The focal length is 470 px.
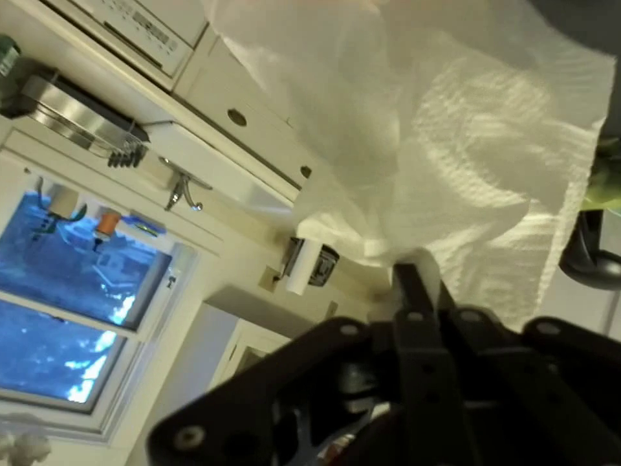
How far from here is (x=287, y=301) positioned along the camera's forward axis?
2647 millimetres

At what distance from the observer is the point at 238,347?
7.368 feet

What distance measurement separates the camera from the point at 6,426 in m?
2.13

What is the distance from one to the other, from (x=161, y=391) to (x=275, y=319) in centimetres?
67.3

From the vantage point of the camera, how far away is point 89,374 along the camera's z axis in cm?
237.9

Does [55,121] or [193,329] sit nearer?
[55,121]

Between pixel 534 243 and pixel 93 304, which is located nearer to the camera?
pixel 534 243

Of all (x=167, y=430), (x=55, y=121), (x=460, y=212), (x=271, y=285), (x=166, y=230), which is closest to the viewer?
(x=167, y=430)

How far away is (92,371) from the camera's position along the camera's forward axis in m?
2.38

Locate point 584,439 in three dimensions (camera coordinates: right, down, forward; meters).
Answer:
(0.043, 0.033, 0.073)

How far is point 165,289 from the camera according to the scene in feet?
7.64

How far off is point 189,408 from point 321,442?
0.04m

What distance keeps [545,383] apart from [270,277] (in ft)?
8.07

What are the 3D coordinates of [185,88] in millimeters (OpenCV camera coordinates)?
(-351, -409, 1362)

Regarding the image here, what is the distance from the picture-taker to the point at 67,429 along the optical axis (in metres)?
2.30

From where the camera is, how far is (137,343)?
7.948ft

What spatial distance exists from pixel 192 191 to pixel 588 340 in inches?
81.62
